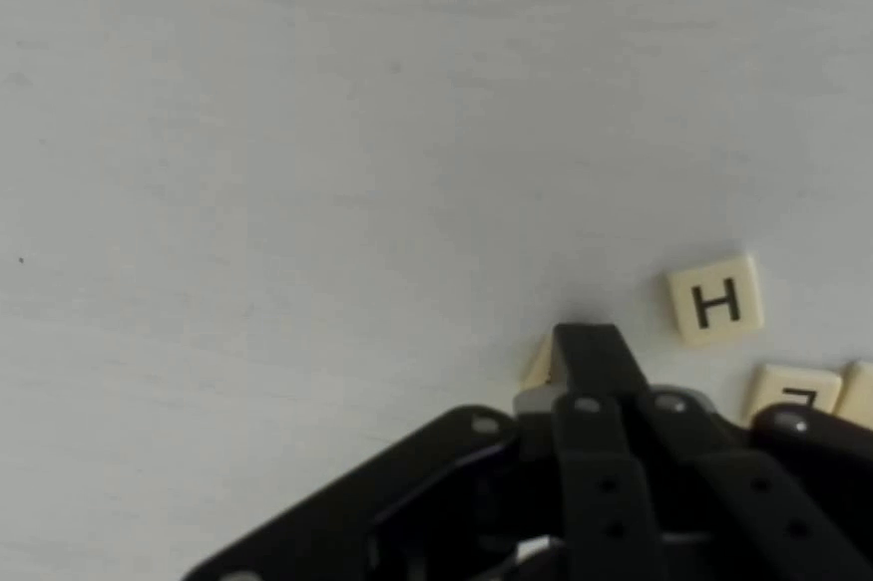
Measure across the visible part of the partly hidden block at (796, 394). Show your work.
True span ≈ 2.0 cm
Opposite edges: (749, 394), (838, 394)
Span in pixels = 838 - 749 = 89 px
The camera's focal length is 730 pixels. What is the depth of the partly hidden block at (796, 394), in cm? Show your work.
Depth = focal length × true span / span in pixels = 730 × 2.0 / 89 = 16.4 cm
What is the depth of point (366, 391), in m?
0.186
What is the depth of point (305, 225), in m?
0.167
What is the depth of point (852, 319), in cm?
16.8
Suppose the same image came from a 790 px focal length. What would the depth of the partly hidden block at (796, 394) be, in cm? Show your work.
Depth = focal length × true span / span in pixels = 790 × 2.0 / 89 = 17.8 cm
